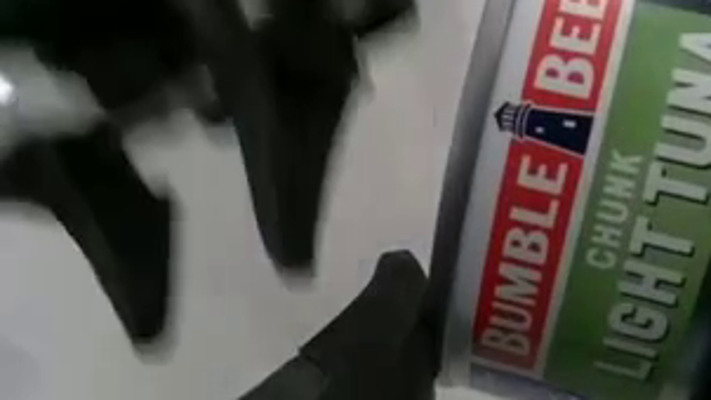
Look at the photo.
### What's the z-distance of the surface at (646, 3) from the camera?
2.9 inches

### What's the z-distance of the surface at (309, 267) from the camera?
9.9 inches

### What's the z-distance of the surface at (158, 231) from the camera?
11.8 inches

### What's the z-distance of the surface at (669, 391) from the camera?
3.3 inches

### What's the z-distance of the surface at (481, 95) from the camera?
3.1 inches

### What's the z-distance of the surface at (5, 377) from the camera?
18.4 inches

